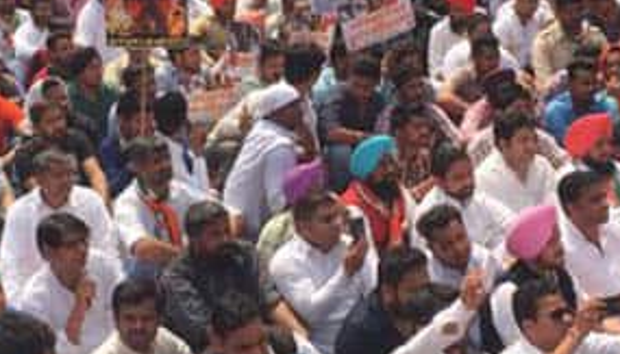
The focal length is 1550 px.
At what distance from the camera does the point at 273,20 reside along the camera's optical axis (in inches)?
447

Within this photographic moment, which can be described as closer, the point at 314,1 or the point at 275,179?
the point at 275,179

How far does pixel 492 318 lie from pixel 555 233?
15.9 inches

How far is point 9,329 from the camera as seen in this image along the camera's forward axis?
4862 mm

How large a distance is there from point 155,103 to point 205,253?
1872 millimetres

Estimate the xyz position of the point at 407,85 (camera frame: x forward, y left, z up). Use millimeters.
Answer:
(8558, -538, 502)

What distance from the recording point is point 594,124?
7.21 meters

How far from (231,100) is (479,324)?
2828mm

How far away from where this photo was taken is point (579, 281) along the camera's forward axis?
21.6 feet

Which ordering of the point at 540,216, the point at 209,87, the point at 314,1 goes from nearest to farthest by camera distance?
the point at 540,216, the point at 209,87, the point at 314,1

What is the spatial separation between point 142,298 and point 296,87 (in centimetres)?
328

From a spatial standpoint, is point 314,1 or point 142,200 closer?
point 142,200

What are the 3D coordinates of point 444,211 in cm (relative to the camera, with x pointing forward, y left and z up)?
(621, -54, -14)

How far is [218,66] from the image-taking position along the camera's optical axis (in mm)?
9471

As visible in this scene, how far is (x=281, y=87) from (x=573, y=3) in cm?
285

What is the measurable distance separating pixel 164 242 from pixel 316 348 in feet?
3.78

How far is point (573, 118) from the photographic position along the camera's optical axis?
28.3ft

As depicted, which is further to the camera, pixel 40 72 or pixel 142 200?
pixel 40 72

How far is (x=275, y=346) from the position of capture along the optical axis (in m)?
5.63

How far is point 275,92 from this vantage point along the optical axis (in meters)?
8.02

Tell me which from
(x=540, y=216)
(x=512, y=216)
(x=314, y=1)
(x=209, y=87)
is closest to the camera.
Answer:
(x=540, y=216)

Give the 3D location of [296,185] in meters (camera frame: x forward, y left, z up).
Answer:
(7.28, 0.06, -0.04)

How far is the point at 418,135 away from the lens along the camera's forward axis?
7.75 metres
